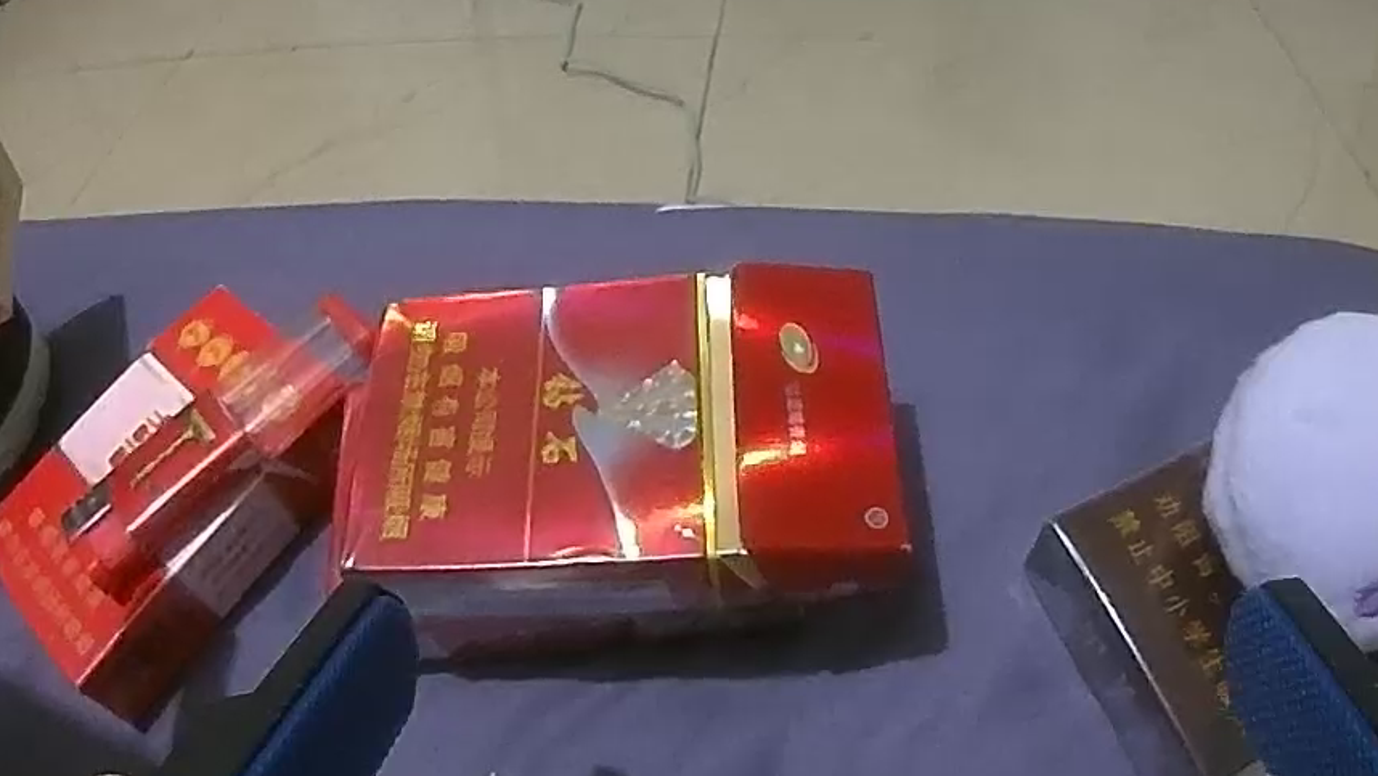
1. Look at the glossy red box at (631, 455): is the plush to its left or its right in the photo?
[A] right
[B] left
A
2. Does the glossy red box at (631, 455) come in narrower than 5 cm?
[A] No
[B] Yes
A
